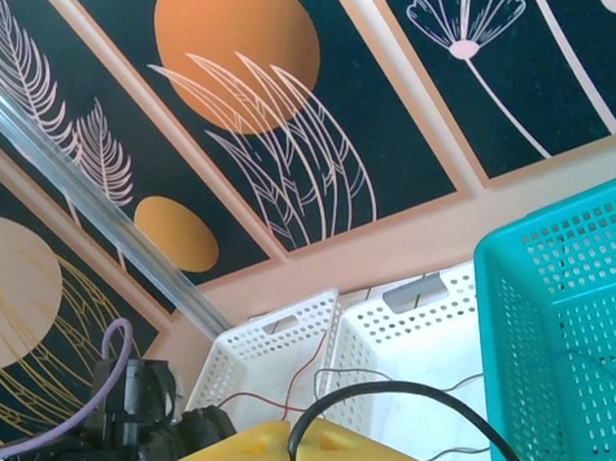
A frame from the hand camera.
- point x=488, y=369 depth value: 439 mm
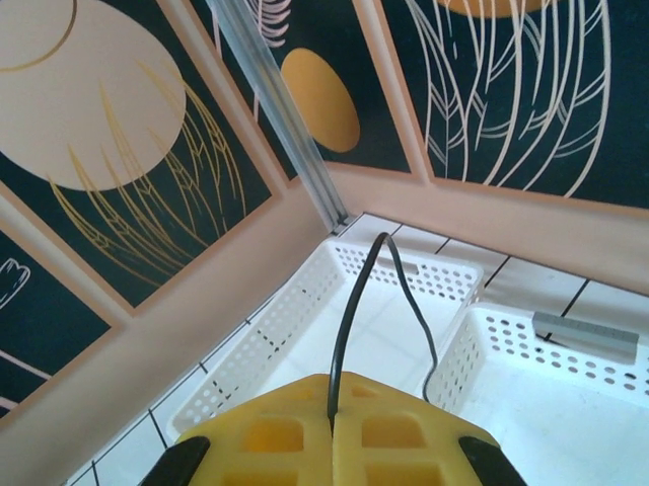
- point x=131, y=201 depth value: 604 mm
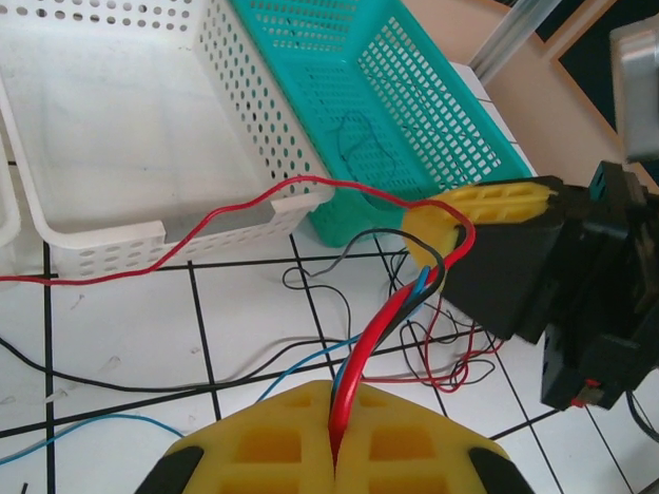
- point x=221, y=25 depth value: 421 mm
